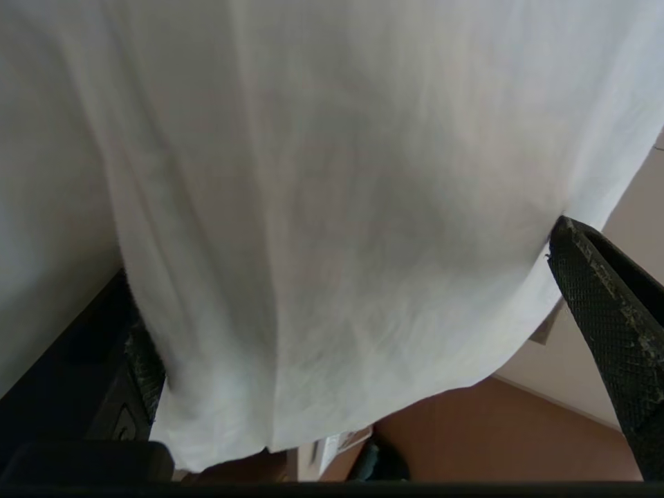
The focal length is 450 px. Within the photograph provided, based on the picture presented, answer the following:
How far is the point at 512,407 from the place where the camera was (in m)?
0.859

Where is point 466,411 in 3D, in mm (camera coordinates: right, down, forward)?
(276, 334, 901)

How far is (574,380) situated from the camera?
777 millimetres

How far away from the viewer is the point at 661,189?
578 millimetres

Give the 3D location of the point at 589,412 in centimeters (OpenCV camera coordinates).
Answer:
(47.3, 30.0, 79.4)

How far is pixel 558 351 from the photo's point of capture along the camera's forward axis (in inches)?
30.10

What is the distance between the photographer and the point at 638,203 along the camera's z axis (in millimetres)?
600

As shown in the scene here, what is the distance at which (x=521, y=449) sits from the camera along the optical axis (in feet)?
2.783

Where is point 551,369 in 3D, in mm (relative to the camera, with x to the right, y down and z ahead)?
(399, 219, 791)

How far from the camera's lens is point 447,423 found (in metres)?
0.927

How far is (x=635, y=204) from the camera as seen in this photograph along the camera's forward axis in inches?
23.71

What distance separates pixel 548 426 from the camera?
82.8 centimetres
